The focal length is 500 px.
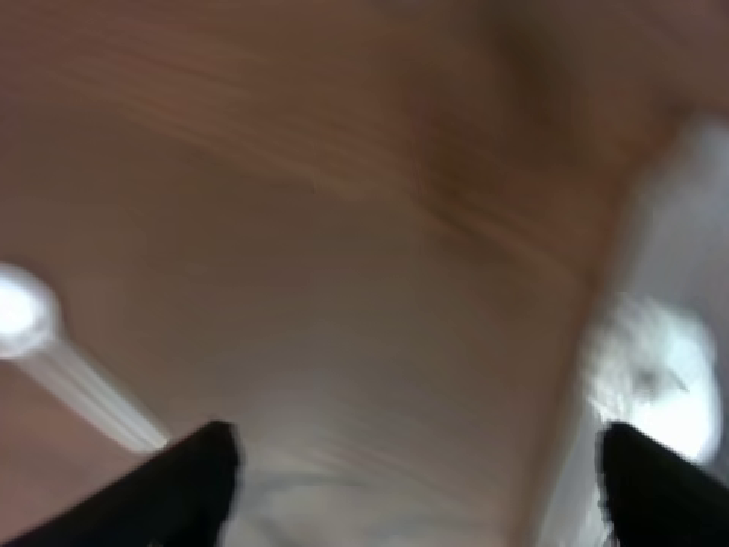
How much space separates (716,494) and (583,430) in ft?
0.987

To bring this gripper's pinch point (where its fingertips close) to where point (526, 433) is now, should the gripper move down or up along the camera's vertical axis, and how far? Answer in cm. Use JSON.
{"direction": "down", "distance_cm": 7.9}

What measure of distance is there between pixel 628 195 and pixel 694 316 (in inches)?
3.96

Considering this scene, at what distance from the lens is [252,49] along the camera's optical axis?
0.372 m

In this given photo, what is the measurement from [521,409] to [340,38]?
0.301 meters

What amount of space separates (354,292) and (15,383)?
0.239 metres

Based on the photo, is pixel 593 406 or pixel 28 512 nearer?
pixel 593 406

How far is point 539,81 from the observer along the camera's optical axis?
358mm

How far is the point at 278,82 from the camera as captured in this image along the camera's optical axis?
36.9 cm

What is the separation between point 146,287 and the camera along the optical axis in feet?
1.182

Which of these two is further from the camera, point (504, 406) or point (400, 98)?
point (400, 98)

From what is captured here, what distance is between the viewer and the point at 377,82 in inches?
14.36

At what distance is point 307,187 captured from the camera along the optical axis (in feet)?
1.182

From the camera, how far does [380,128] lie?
0.361 m

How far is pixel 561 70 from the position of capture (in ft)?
1.174

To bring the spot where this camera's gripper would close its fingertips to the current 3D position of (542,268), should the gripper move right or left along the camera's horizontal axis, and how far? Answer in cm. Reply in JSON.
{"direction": "right", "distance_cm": 12.0}

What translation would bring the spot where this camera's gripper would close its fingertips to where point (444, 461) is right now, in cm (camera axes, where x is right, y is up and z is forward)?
(4.7, -9.7, 24.3)

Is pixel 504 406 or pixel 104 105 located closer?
pixel 504 406

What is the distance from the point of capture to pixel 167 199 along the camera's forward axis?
14.38 inches

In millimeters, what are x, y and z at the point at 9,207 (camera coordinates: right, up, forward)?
(-249, 47, 371)

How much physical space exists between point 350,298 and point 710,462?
0.280m

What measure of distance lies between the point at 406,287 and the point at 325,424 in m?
0.110

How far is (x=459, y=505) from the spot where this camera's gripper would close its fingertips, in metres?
0.277

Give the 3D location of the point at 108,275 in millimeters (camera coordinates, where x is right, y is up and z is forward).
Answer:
(-178, -2, 363)

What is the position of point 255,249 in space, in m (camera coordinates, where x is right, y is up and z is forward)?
(-0.076, 0.017, 0.358)
